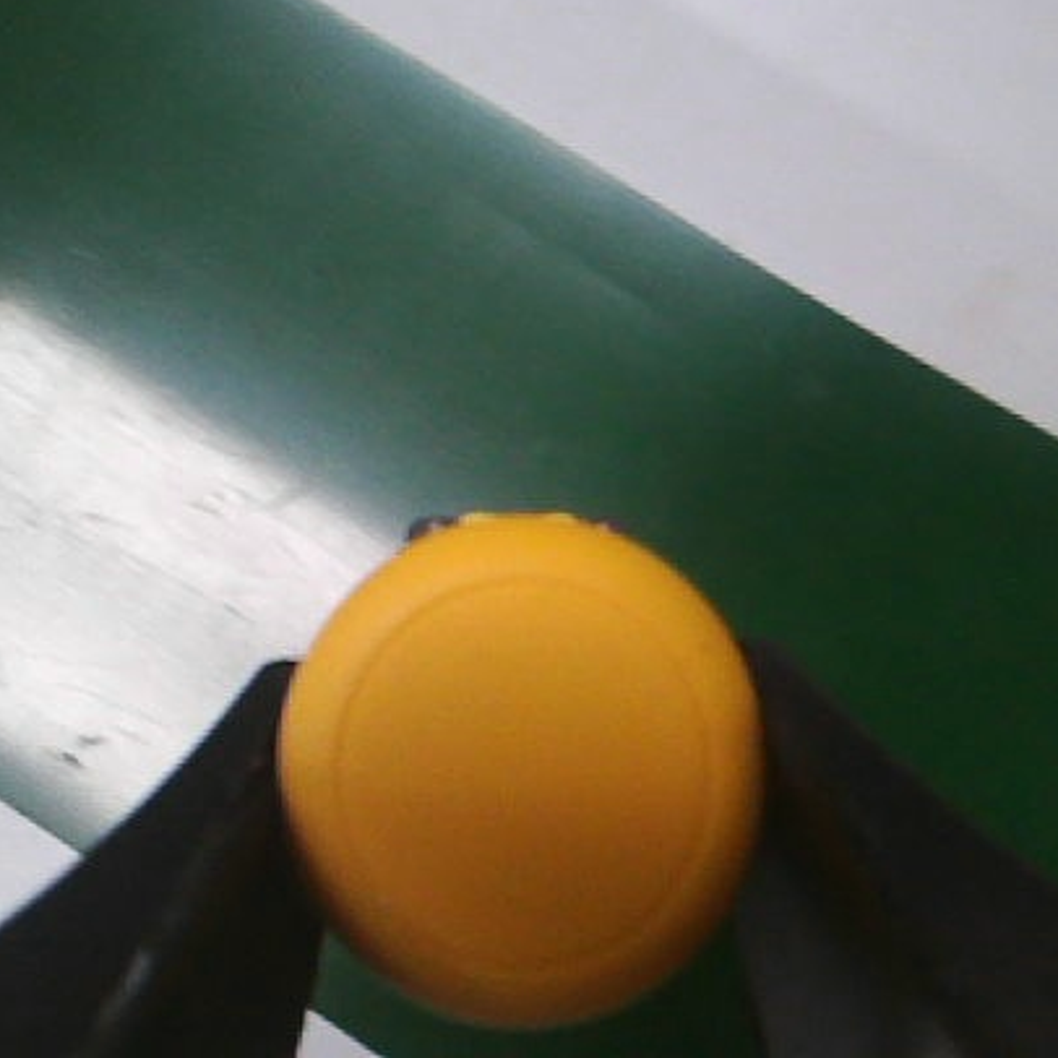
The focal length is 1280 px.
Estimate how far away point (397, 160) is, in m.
0.240
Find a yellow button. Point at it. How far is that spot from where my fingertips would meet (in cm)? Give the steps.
Where the fingertips would meet: at (540, 754), depth ≈ 11.7 cm
Yellow button: at (519, 738), depth ≈ 9.5 cm
Forward = object depth - fingertip depth = 9.5 - 11.7 = -2.2 cm
Right of the fingertips ≈ -0.2 cm
Down from the fingertips ≈ -0.7 cm
Total distance = √(forward² + right² + down²) = √((-2.2)² + (-0.2)² + (-0.7)²) = 2.3 cm
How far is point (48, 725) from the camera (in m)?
0.217
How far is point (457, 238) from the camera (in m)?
0.237
